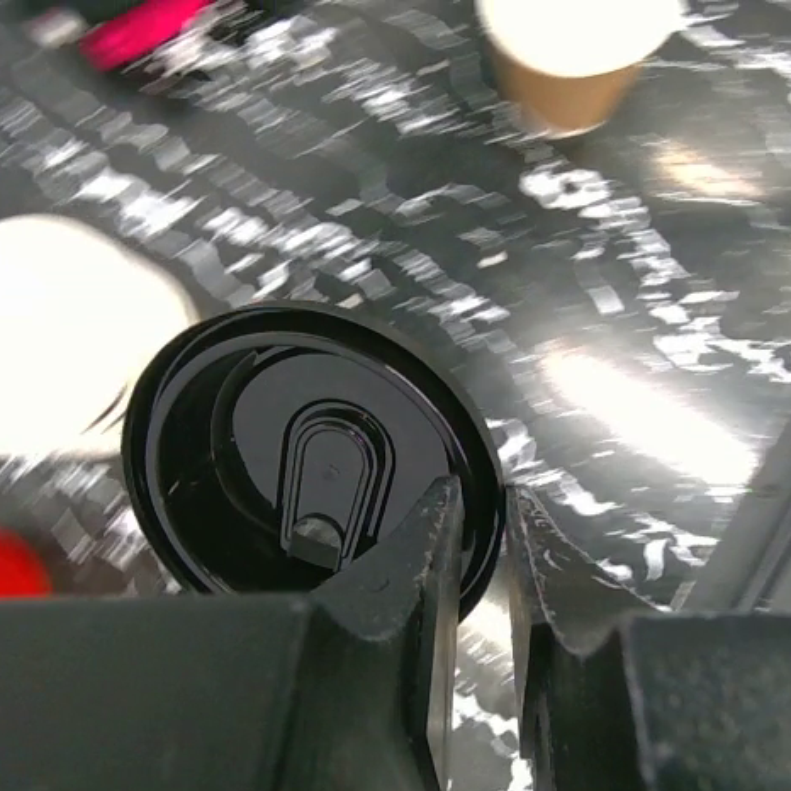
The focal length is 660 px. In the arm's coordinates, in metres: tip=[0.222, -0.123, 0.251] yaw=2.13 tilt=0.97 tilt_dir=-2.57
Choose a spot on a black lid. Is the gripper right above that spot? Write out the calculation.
Black lid: at (287, 428)
Spot straight below the gripper: (487, 499)
Offset right in the image ≈ -0.047 m
Offset up in the image ≈ 0.015 m
Image right, in the arm's axes = (cos(yaw), sin(yaw)) = (cos(2.13), sin(2.13)) = (-0.531, 0.848)
Image up, in the arm's axes = (-sin(yaw), cos(yaw)) = (-0.848, -0.531)
Move = offset right × image right + offset up × image up = -0.047 × (-0.531, 0.848) + 0.015 × (-0.848, -0.531) = (0.012, -0.048) m
New position = tip + move = (0.222, -0.123) + (0.012, -0.048) = (0.234, -0.171) m
Distance to move = √(0.012² + (-0.048)²) = 0.049 m
Lined up (within 0.02 m)? 0.049 ≥ 0.02, so no
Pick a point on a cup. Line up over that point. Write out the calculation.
Cup: at (567, 55)
Spot straight below the gripper: (487, 499)
Offset right in the image ≈ 0.033 m
Offset up in the image ≈ 0.205 m
Image right, in the arm's axes = (cos(yaw), sin(yaw)) = (cos(2.13), sin(2.13)) = (-0.531, 0.848)
Image up, in the arm's axes = (-sin(yaw), cos(yaw)) = (-0.848, -0.531)
Move = offset right × image right + offset up × image up = 0.033 × (-0.531, 0.848) + 0.205 × (-0.848, -0.531) = (-0.191, -0.081) m
New position = tip + move = (0.222, -0.123) + (-0.191, -0.081) = (0.031, -0.204) m
Distance to move = √((-0.191)² + (-0.081)²) = 0.207 m
Lined up already (within 0.02 m)? 0.207 ≥ 0.02, so no
